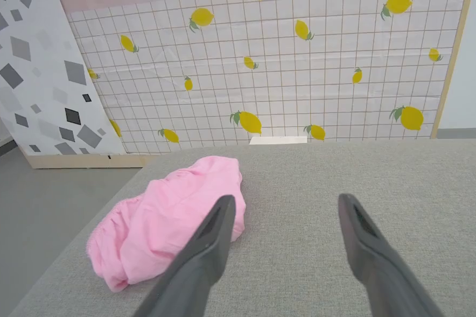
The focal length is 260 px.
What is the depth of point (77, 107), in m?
1.033
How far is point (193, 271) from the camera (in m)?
0.072
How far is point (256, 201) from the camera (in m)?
0.350
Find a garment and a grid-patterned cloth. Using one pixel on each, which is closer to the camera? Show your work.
Garment: at (144, 232), depth: about 24.0 cm
Grid-patterned cloth: at (299, 92), depth: about 91.6 cm
Depths: 24.0 < 91.6
Answer: garment
